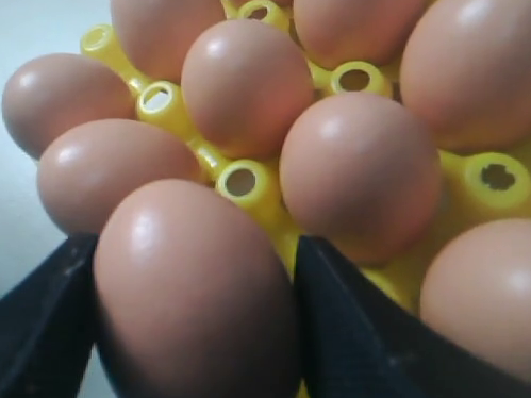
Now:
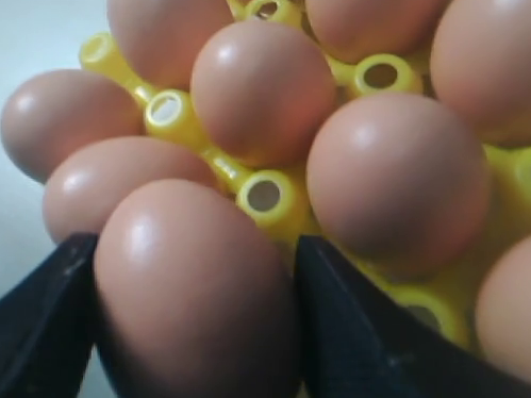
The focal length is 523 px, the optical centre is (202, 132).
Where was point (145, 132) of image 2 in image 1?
[137, 117]
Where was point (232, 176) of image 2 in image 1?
[214, 163]
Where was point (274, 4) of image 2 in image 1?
[264, 10]
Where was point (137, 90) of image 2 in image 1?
[132, 81]
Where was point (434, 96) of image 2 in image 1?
[400, 101]
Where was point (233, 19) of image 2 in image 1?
[225, 19]
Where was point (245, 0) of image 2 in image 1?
[238, 4]
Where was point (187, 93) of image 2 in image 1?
[178, 85]
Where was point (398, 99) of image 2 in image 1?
[365, 100]
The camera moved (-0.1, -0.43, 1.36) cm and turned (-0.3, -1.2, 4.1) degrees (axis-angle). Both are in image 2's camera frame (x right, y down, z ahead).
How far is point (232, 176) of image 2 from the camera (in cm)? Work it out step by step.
Same point in image 1: (214, 163)
Lens distortion: small
With the camera's turn undone = (214, 163) rotated by (0.3, 1.2, -4.1) degrees = (227, 159)
Parallax in y = 159 - 176 = -17 px
Pixels from centre = 159 - 132 = 27 px
Depth = (focal length * move down - pixels from centre * move ahead) / parallax = (523 * (-0.43) - 27 * 1.36) / (-17) = (-224.89 - 36.72) / (-17) = -261.61 / (-17) = 15.4 cm
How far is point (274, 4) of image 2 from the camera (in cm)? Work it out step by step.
Same point in image 1: (264, 10)
Lens distortion: small
With the camera's turn undone = (264, 10) rotated by (0.3, 1.2, -4.1) degrees = (266, 2)
Parallax in x = 266 - 274 = -8 px, too small to triangulate
Depth by eye ≈ 18.2 cm
